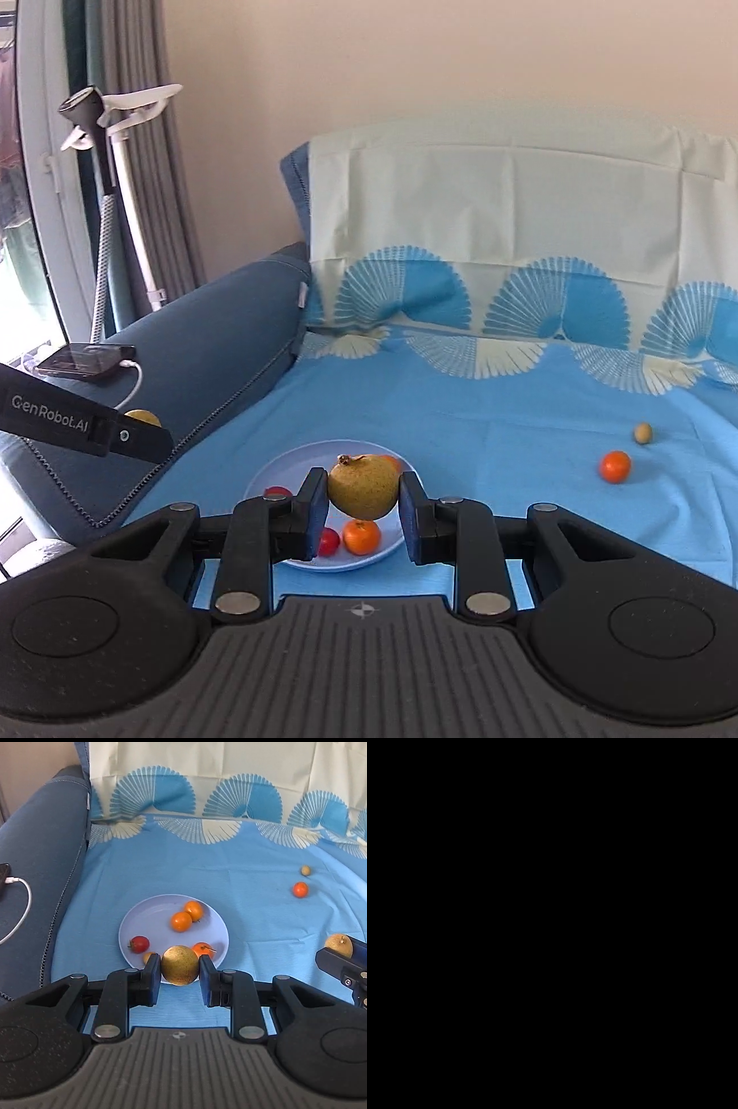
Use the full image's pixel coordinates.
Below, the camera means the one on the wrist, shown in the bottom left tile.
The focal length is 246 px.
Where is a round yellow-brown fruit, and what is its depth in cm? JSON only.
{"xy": [180, 969], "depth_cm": 13.1}
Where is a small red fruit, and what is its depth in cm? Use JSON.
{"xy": [139, 944], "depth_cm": 39.7}
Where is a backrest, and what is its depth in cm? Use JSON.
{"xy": [221, 763], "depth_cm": 61.4}
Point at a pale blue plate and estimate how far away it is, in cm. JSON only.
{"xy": [135, 924], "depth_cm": 44.1}
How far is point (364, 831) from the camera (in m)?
0.732
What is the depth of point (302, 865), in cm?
60.7
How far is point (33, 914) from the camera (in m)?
0.334
